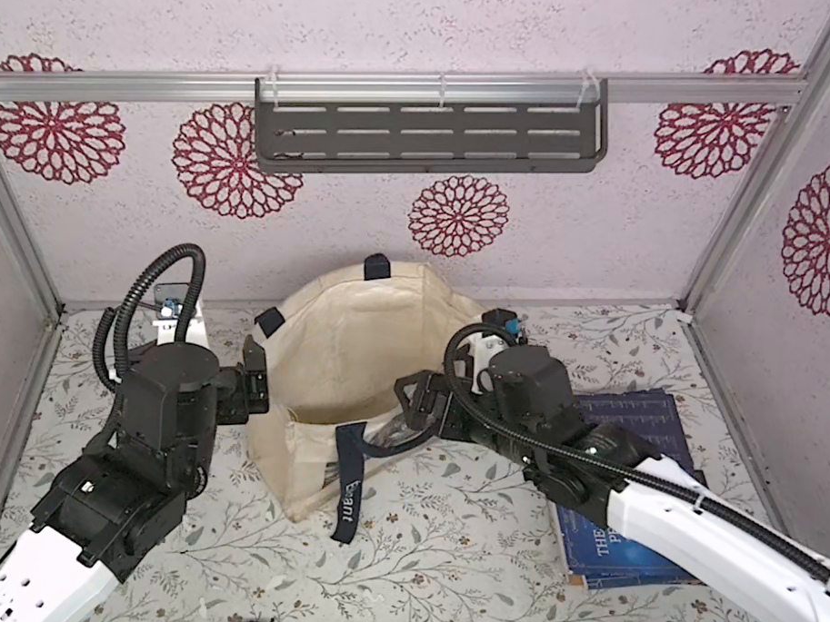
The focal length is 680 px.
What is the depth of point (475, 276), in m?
1.253
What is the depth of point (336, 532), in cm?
93.7
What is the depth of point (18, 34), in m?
0.900
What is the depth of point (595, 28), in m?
0.906
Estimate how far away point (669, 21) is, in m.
0.898
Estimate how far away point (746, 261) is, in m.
1.143
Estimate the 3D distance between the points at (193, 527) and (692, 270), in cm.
97.6
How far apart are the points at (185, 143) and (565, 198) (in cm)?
61.7
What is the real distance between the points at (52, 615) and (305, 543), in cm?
52.6
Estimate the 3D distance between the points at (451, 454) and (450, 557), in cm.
16.6
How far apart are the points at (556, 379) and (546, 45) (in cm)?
57.0
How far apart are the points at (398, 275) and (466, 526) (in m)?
0.370
